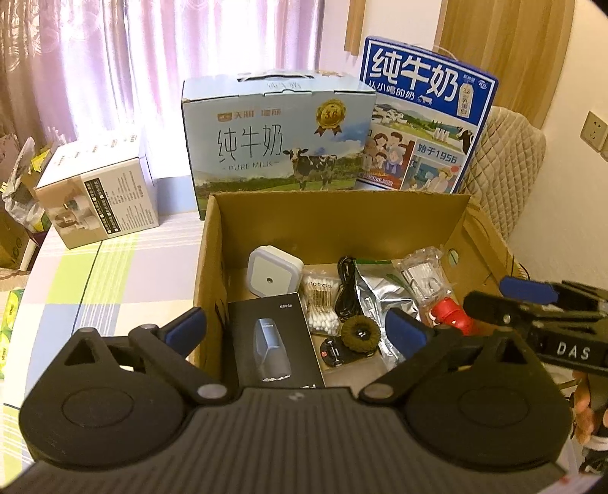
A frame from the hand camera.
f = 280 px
Tell me the distance from the viewpoint to the brown scrunchie @ column 360, row 333.
A. 20.4 cm
B. 9.9 cm
C. 14.2 cm
D. 29.3 cm
D
How much distance separates the camera from the red toy @ column 450, row 314?
A. 15.8 cm
B. 31.3 cm
B
What's the camera depth reading for the black shaver box @ column 272, row 342?
A. 40.1 cm
B. 26.6 cm
B
Which object, the checked tablecloth @ column 95, row 281 or the small toy car @ column 334, row 352, has more distance to the camera?
A. the checked tablecloth
B. the small toy car
A
Give me the range from the camera to the small white carton @ column 99, row 194.
A. 68.6 cm
B. 142.6 cm
C. 33.0 cm
D. 296.4 cm
C
Is the foil pouch @ column 384, row 300 less than 76 cm out from the lens?
A. No
B. Yes
B
Could you estimate how far the open cardboard box @ column 342, row 217 is from the camera?
A. 67.7 cm
B. 139.3 cm
C. 286.5 cm
D. 32.9 cm
D
camera to the white night light @ column 274, row 274 distance pls
A. 17.5 cm
B. 32.1 cm
B
